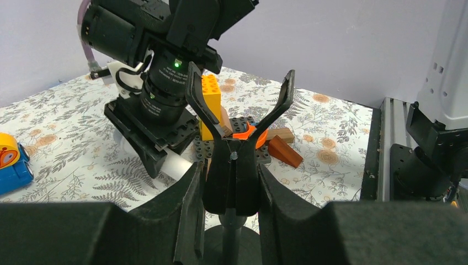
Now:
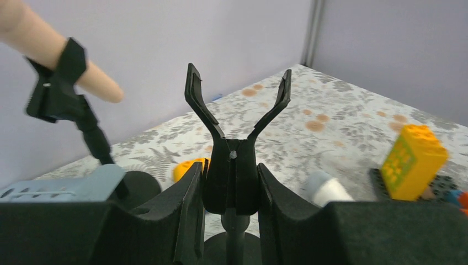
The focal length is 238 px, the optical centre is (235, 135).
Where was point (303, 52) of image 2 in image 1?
hidden
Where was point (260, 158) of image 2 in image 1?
[91, 131]
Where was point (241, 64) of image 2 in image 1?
[77, 48]
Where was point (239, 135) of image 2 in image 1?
[73, 115]
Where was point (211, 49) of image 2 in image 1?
[26, 31]
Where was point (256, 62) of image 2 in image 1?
hidden
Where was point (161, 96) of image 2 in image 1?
out of view
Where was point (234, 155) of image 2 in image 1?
moved
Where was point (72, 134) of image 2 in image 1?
out of view
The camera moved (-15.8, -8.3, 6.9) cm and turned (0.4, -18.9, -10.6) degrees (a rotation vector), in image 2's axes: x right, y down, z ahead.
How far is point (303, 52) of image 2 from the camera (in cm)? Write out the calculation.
Match in image 1: hidden, so can't triangulate
Depth by eye ≈ 79.1 cm
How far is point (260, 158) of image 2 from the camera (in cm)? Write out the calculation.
Match in image 1: (91, 131)
Lens distortion: small
Corrected for the turn = (91, 131) rotated by (-0.4, 18.9, 10.6) degrees = (185, 117)
Parallax in x = 185 - 260 = -75 px
Pixels from centre = 185 - 235 = -50 px
Depth = (focal length * move right - pixels from centre * move ahead) / parallax = (238 * (-15.8) - (-50) * 6.9) / (-75) = (-3760.4 - (-345)) / (-75) = -3415.4 / (-75) = 45.5 cm
